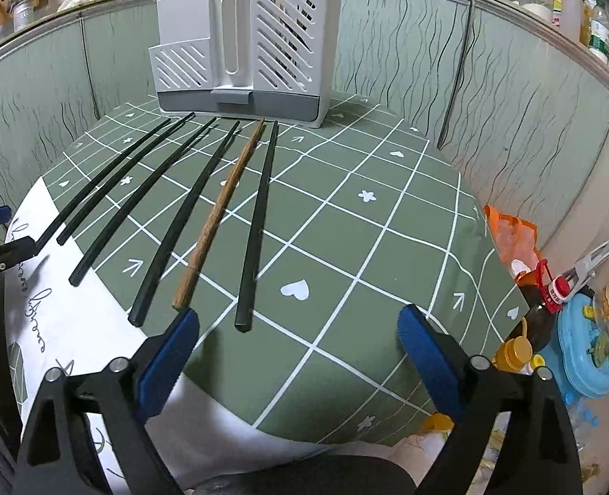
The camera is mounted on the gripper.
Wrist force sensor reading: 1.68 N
[request] Range to the utensil holder at (248, 54) in centimetres?
[reply] ~23.3 centimeters
[request] In three-dimensional space, how far apart are the utensil holder at (248, 54) and the spot at pixel (272, 190) in centimetres?
[reply] ~17.6 centimeters
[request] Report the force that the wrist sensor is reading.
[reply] The wrist force sensor is reading 1.68 N.
[request] Determine the additional camera distance of the spot at pixel (272, 190) over the spot at pixel (350, 393). Answer in centimetres.
[reply] ~8.5 centimeters
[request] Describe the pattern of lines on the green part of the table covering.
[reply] A grid of white lines
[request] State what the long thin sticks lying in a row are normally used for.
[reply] They look like chopsticks, which are normally used for picking up food when eating.
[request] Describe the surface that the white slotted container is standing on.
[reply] It stands on a table with a green and white covering.
